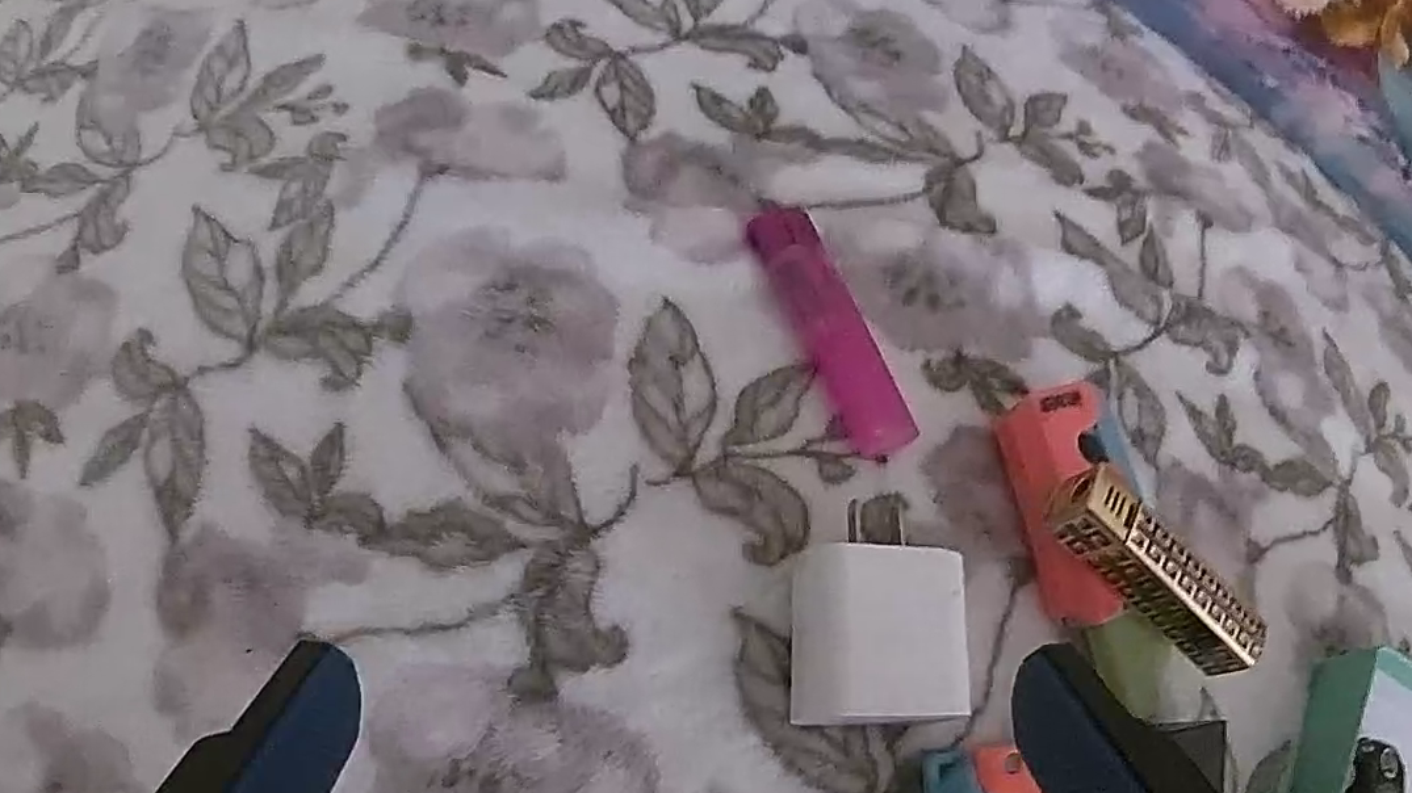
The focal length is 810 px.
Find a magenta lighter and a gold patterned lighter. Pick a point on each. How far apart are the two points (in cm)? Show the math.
Magenta lighter: at (830, 339), depth ~ 22.9 cm
Gold patterned lighter: at (1159, 573), depth ~ 18.1 cm
Gap in the image plane ~ 10.3 cm
Depth gap = 22.9 - 18.1 = 4.8 cm
Distance = sqrt(gap in the image plane**2 + depth gap**2) = sqrt(10.3**2 + 4.8**2) = 11.4 cm
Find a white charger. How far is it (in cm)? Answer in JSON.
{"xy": [879, 634], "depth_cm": 18.0}
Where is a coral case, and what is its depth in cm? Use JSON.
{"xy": [1060, 496], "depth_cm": 19.7}
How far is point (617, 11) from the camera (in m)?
0.286
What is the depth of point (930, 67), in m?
0.297
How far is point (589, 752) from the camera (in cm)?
18.5
